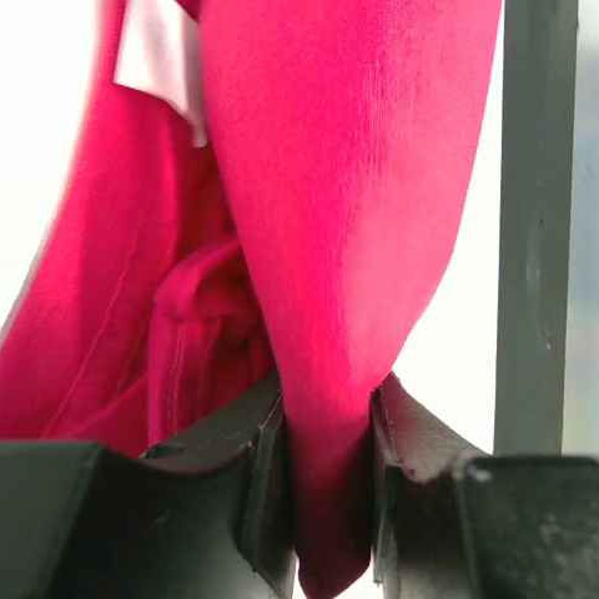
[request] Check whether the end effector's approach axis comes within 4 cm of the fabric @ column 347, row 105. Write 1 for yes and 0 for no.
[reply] 0
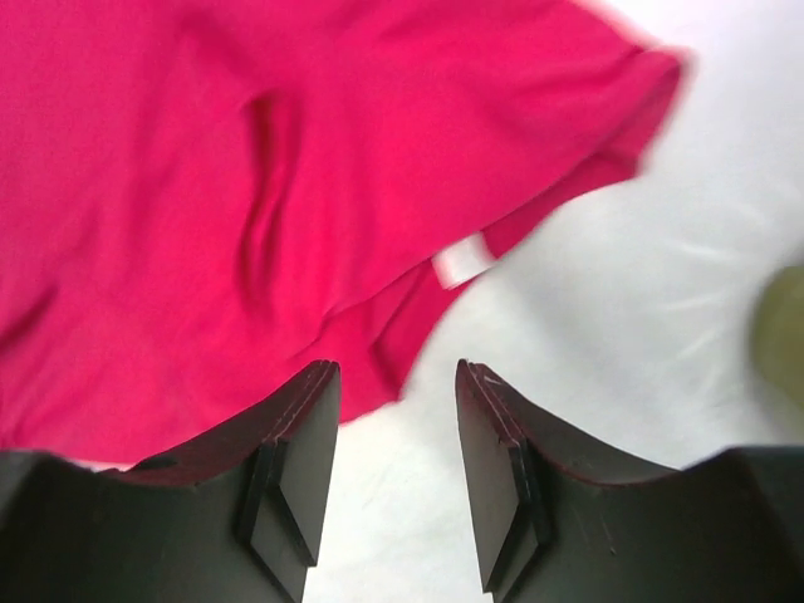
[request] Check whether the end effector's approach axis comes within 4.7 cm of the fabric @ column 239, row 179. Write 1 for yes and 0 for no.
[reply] 0
